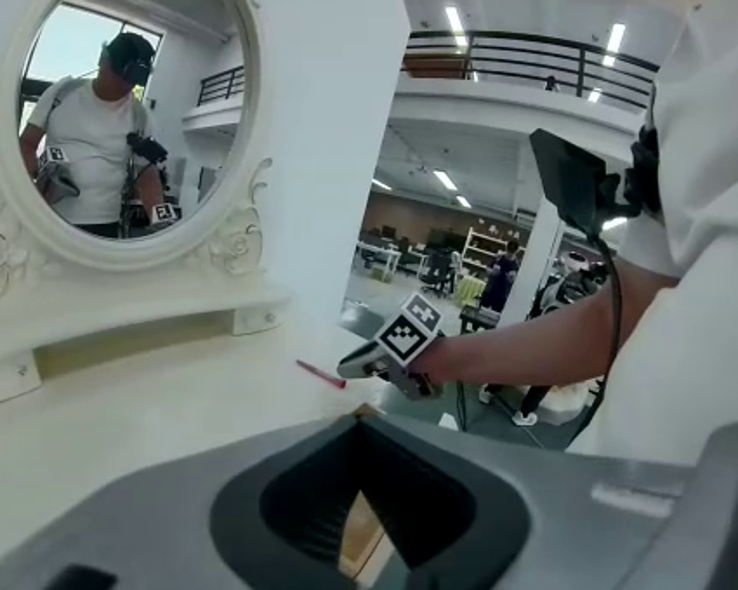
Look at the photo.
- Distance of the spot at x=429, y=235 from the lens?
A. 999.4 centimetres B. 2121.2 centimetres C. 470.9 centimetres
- C
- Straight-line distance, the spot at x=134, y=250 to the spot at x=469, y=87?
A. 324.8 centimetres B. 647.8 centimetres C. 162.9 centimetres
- A
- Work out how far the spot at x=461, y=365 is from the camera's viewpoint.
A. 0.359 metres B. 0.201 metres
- A
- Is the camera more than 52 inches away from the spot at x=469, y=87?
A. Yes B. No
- A
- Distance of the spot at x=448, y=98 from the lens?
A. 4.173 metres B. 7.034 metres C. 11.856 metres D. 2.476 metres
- D
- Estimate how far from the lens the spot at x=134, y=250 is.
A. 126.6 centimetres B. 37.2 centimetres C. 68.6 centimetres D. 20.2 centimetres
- B
